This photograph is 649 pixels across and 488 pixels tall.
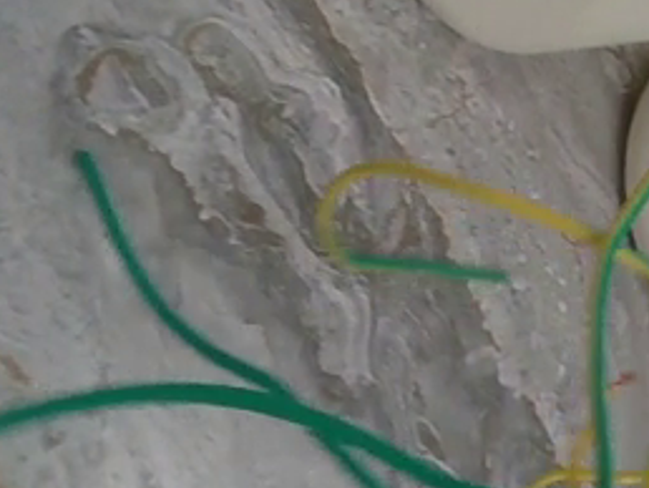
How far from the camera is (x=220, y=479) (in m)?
0.21

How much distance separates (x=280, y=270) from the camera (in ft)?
0.72

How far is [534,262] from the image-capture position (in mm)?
286

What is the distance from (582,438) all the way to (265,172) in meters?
0.14

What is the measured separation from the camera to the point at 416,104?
254mm

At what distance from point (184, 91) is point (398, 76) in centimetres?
6.5

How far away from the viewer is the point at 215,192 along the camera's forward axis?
0.21 meters

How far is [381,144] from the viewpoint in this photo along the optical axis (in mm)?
245

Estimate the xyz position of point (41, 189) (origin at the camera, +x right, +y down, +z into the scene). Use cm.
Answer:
(-5.1, -1.0, 18.4)

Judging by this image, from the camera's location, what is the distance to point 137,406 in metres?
0.20

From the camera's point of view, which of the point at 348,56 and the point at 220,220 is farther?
the point at 348,56

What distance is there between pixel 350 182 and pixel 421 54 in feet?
0.14

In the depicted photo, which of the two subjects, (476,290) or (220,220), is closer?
(220,220)

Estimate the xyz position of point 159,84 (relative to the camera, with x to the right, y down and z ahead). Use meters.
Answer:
(-0.033, -0.032, 0.202)

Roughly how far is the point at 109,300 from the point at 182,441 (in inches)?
1.30

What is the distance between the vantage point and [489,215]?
0.27 metres

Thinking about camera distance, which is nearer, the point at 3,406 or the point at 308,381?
the point at 3,406
